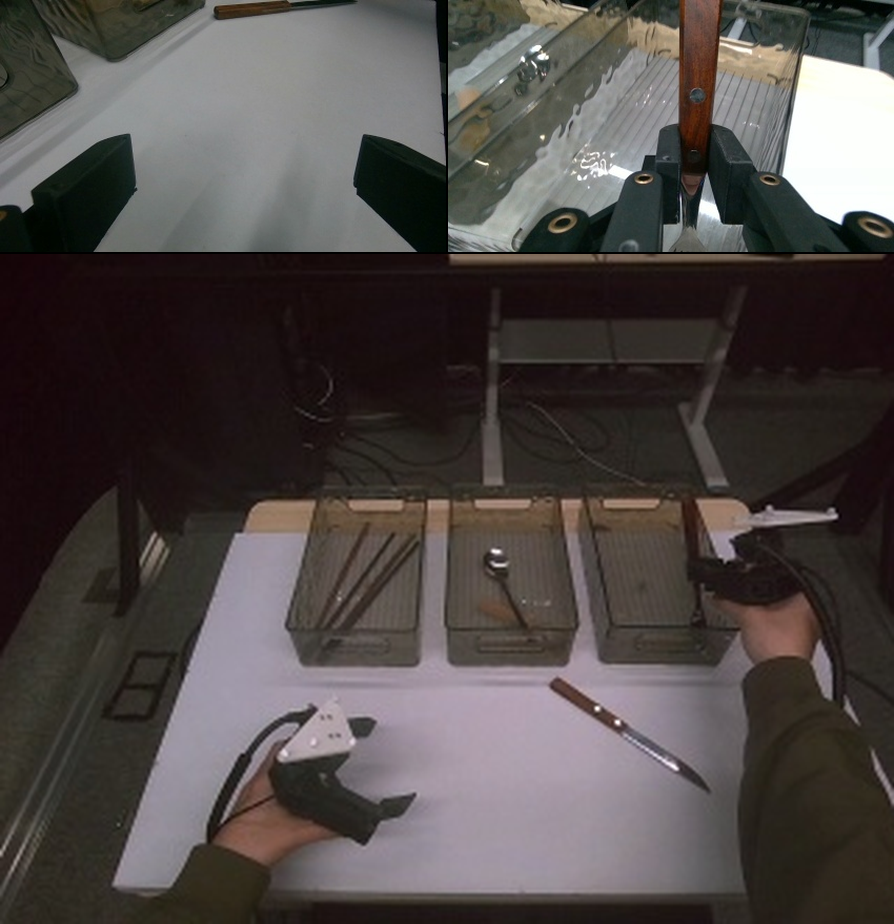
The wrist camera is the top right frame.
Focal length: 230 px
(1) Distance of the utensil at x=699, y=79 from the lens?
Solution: 7.7 cm
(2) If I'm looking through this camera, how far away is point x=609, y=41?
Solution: 19.9 cm
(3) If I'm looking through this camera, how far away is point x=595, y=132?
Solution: 22.0 cm
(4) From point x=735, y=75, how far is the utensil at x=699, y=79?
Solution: 19.8 cm
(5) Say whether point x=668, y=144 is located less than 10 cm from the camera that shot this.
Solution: Yes
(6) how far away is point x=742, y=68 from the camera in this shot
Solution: 25.6 cm
